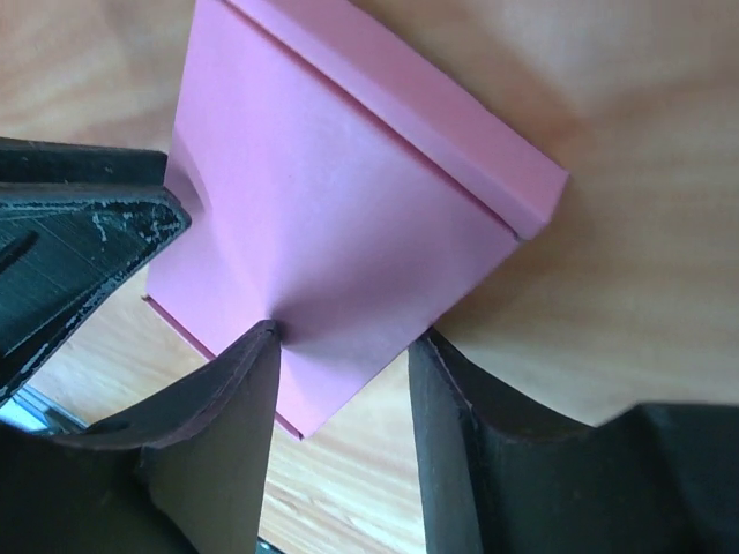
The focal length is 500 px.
Of the spot at pixel <79, 70> and the spot at pixel <117, 496>, is the latter farther from the camera? True or false?
=> False
What's the 3D distance the spot at pixel <625, 286> to the spot at pixel <428, 30>? Give it in mm.
=> 70 mm
How far off is the spot at pixel <158, 128> from the spot at pixel <605, 196>? Give it in mm.
=> 157 mm
I'm checking: the spot at pixel <158, 128> further than 100 mm from the camera? True or false?
=> True
Is the spot at pixel <428, 30> nearer than 70 mm to the camera or not? True or false?
=> False
If you measured straight from the spot at pixel <117, 496> to the spot at pixel <208, 165> with a ruler, what would you get? Give it in mm.
=> 90 mm
Find the distance between the spot at pixel <208, 165> and the camera. Give it in mm.
=> 123 mm
